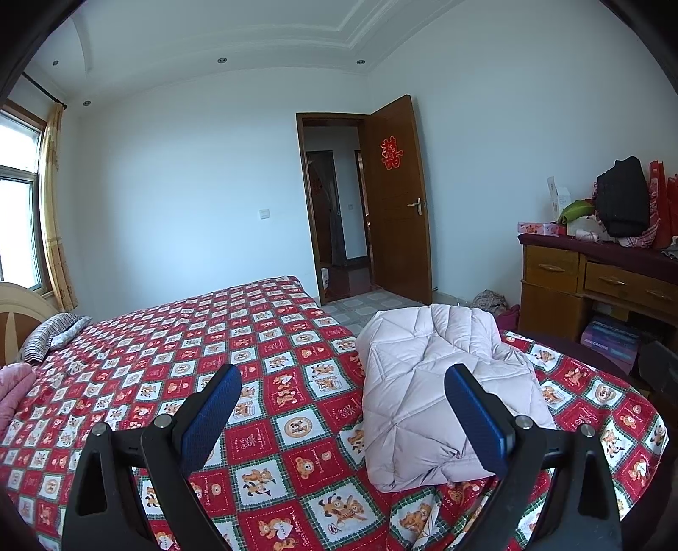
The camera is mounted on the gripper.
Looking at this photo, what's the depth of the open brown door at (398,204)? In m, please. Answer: 2.49
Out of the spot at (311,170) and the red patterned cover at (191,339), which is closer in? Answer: red patterned cover at (191,339)
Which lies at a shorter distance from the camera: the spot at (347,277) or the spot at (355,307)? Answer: spot at (355,307)
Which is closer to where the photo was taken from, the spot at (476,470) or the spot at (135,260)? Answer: spot at (476,470)
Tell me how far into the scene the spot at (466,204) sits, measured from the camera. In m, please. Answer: 1.85
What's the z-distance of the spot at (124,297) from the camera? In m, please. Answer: 1.90
